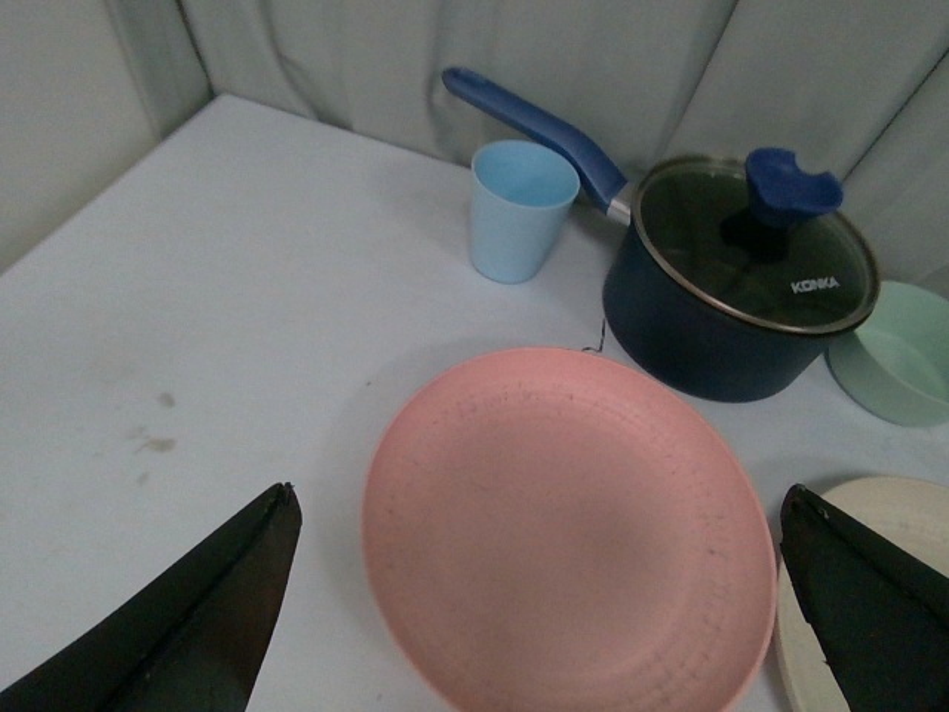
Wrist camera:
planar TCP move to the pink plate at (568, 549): Right by 1.7 in and down by 7.3 in
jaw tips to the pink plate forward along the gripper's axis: 6.2 in
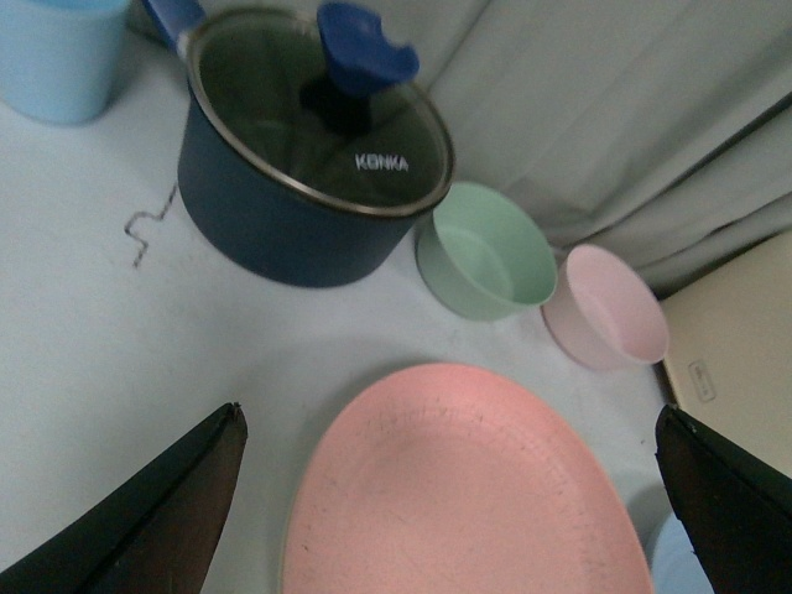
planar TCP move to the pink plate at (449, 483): Right by 0.9 in and down by 6.5 in
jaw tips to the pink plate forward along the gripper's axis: 4.7 in
